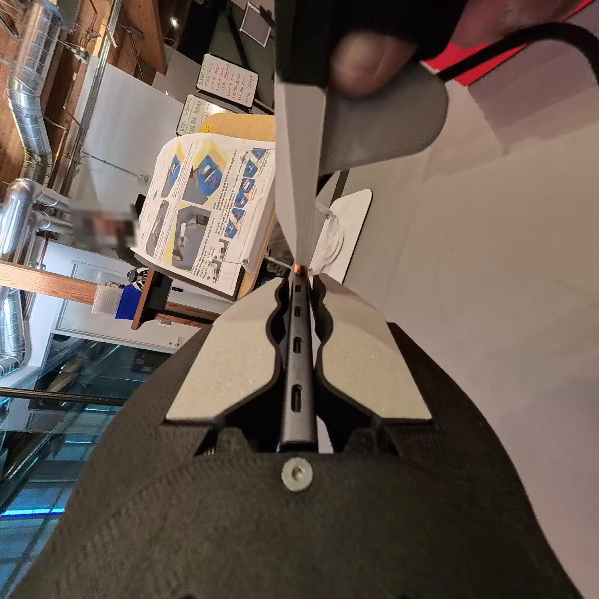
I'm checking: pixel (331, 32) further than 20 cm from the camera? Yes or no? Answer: no
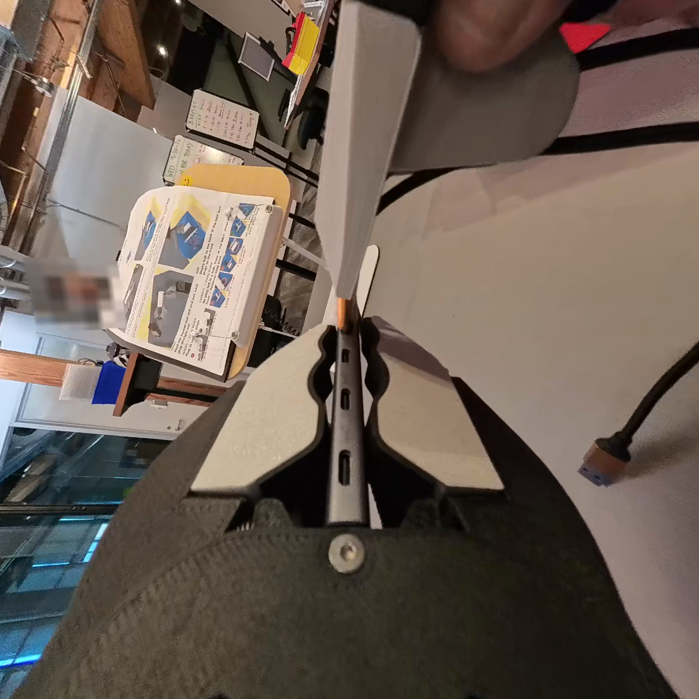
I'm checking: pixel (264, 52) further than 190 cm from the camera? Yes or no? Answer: yes
